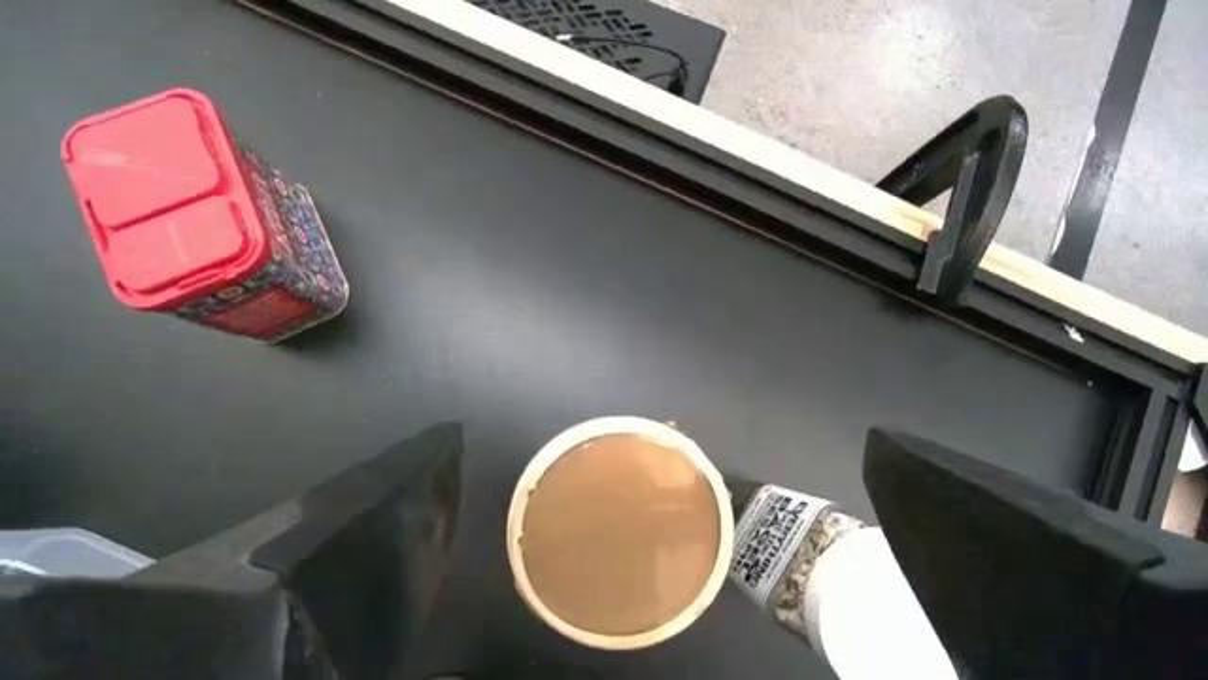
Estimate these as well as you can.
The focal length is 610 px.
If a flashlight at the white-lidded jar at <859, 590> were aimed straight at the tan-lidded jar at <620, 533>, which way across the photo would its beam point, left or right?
Left
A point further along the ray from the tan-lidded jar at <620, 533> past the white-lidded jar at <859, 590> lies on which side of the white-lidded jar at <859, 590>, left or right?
Right
